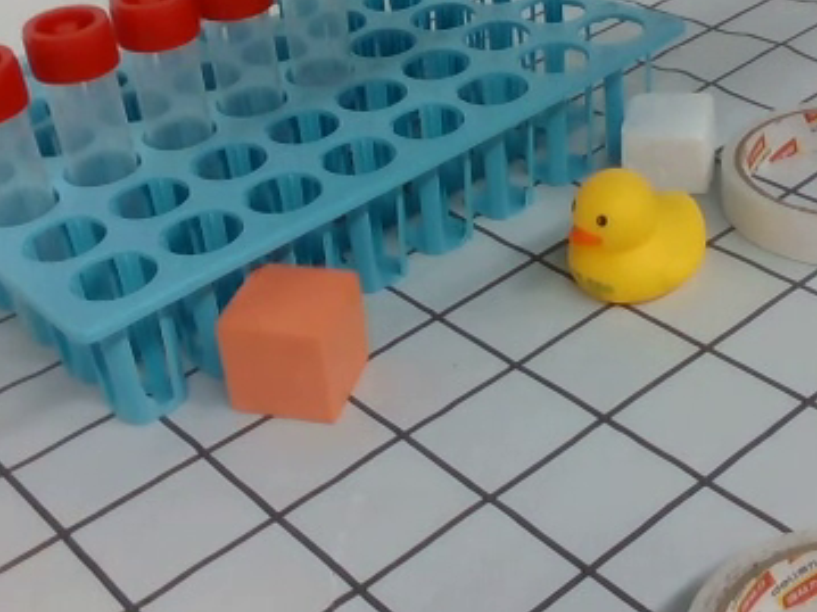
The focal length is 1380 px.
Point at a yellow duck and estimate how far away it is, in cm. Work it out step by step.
Position in the image: (640, 242)
Endpoints: (570, 236), (704, 236)
Size in pixels = 704 − 570 = 134 px
Real size ≈ 4.8 cm
Distance from the camera = focal length × real size ÷ size in pixels = 1380 × 4.8 ÷ 134 = 49.4 cm
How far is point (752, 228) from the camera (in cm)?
50.7
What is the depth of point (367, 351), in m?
0.459
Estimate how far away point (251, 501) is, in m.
0.408
